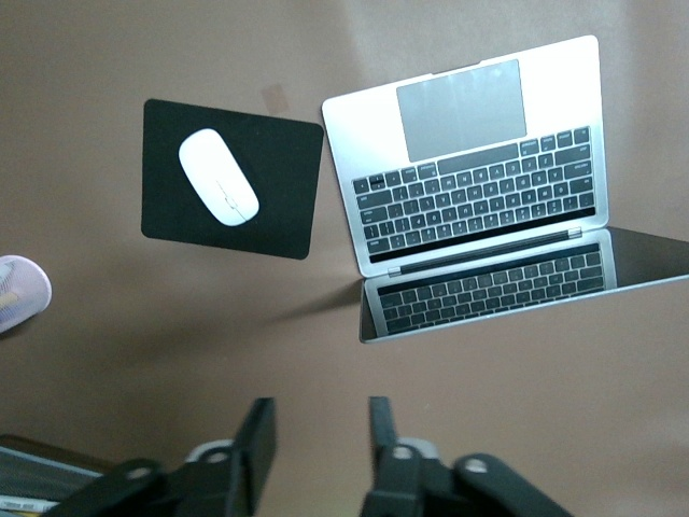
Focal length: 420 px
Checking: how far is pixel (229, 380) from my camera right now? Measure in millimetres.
The camera is 567 mm from pixel (229, 380).
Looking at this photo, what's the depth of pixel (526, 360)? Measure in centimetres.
Maybe 55.1 cm.
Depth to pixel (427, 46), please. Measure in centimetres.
Pixel (427, 46) sits about 44.8 cm away.
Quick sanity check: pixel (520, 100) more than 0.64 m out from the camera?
No
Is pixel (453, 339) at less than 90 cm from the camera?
Yes
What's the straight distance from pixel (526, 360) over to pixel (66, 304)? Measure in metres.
Close to 0.610 m.
